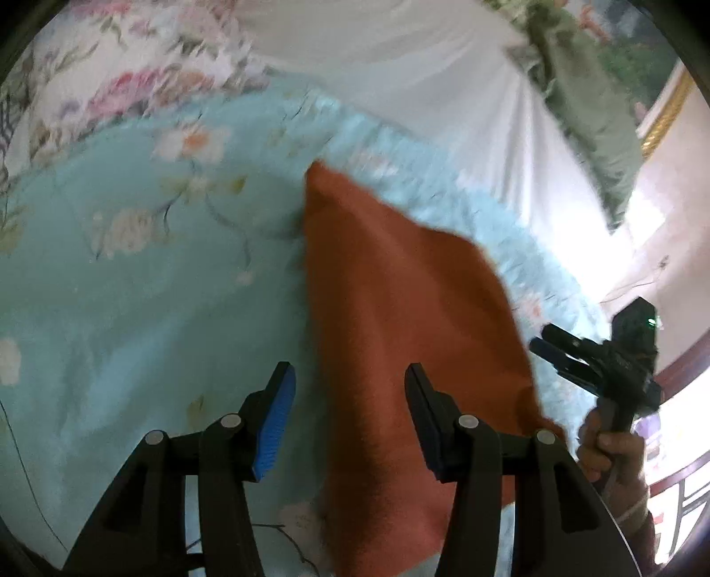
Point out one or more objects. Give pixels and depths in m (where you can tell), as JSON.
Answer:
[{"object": "light blue flowered bedspread", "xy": [133, 289], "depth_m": 0.140}, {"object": "rust-orange garment", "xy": [400, 311], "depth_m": 0.190}, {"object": "green patterned pillow", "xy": [590, 124]}]

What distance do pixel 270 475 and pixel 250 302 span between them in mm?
113

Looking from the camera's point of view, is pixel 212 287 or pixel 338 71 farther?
pixel 338 71

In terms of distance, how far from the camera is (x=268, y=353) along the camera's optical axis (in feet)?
0.548

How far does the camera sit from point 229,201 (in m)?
0.221

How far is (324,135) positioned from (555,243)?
0.656 meters

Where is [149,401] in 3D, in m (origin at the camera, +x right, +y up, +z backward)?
(-0.110, -0.057, -0.114)

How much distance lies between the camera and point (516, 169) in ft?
1.525

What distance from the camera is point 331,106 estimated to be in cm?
39.8

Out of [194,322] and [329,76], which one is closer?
[194,322]

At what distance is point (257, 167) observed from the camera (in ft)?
0.858

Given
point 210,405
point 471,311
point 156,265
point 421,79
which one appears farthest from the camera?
point 421,79

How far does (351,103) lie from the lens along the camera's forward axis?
421 mm

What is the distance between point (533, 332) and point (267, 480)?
43.6 cm

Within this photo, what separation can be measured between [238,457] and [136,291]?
0.467 feet

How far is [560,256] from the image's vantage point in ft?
2.000

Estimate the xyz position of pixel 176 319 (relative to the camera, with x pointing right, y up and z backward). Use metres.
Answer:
(-0.109, -0.013, -0.147)

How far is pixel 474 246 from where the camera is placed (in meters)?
0.301
